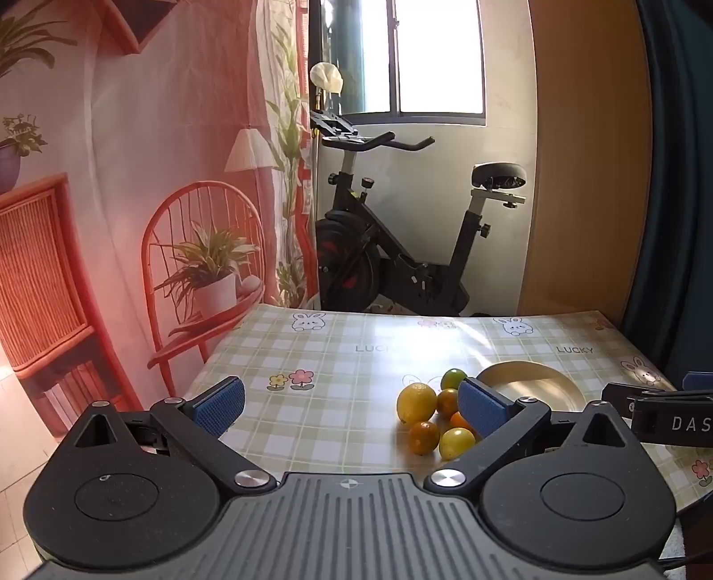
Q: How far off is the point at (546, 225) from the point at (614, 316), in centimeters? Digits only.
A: 31.0
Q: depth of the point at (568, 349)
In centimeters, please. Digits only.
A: 56.0
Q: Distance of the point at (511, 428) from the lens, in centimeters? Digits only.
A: 7.7
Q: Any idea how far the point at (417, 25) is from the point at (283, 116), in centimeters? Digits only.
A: 98.6
